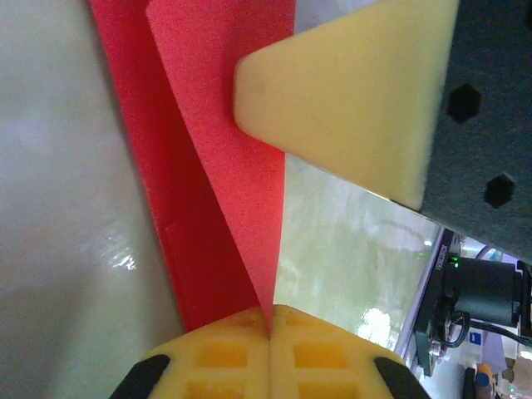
**Question:** Tell me if the red paper seen at 211,274 is further right than the fingers.
(1) No (2) Yes
**Answer:** (1)

**Question:** Find the distance between the red paper seen at 211,274 and the camera.
(1) 7.9 centimeters (2) 13.3 centimeters
**Answer:** (1)

